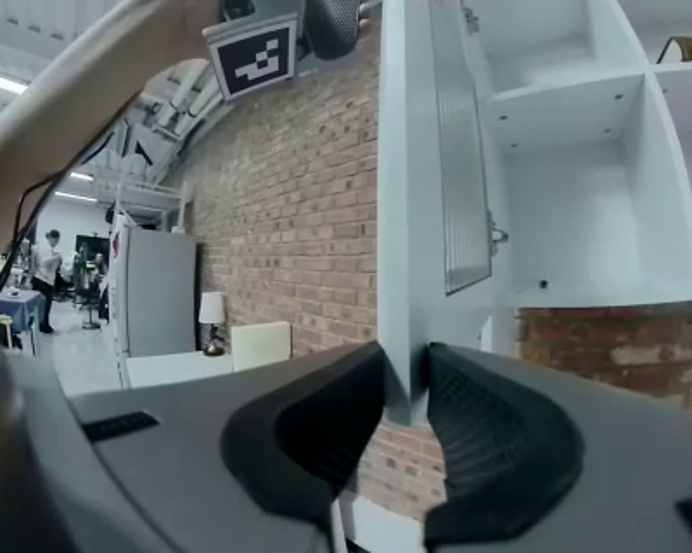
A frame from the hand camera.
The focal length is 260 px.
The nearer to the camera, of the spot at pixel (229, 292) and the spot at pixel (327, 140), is the spot at pixel (327, 140).
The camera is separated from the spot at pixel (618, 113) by two hundred thirty-four millimetres.
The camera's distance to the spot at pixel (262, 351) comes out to one thousand one hundred twenty-two millimetres.
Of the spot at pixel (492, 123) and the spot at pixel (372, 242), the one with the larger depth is the spot at pixel (372, 242).
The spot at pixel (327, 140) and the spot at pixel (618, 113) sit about one thousand twelve millimetres from each other.
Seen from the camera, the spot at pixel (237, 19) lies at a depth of ninety-five millimetres.
